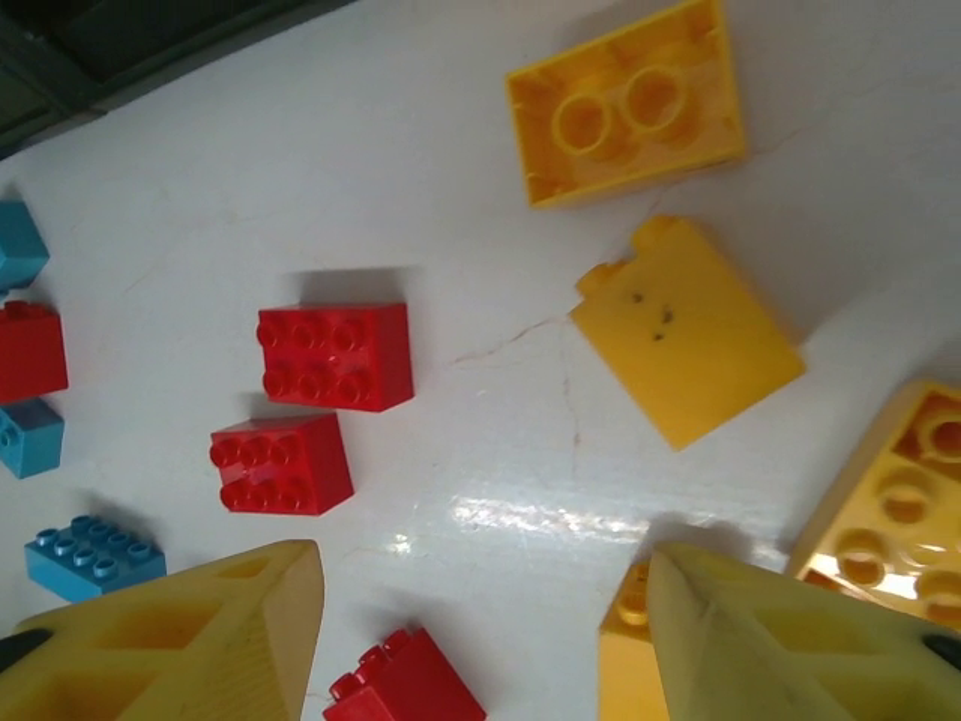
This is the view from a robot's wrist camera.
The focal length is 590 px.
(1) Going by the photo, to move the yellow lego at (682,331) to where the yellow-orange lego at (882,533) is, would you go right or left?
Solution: Right.
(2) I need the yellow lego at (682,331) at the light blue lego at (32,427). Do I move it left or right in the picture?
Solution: Left.
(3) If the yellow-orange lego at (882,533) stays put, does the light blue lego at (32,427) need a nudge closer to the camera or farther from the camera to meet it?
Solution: Closer.
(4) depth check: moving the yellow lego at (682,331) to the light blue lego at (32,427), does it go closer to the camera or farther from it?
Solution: Farther.
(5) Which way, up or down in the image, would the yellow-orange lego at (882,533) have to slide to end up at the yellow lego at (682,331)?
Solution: Up.
